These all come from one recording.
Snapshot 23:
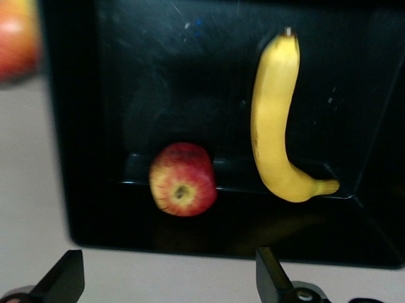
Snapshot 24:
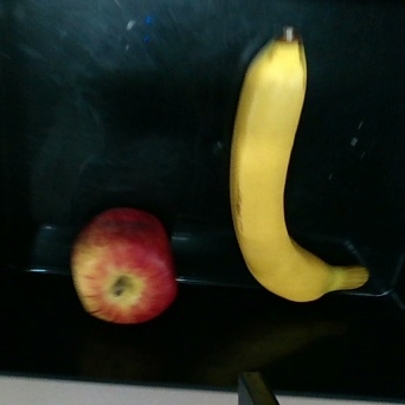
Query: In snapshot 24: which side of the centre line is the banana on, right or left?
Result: right
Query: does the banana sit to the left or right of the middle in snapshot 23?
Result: right
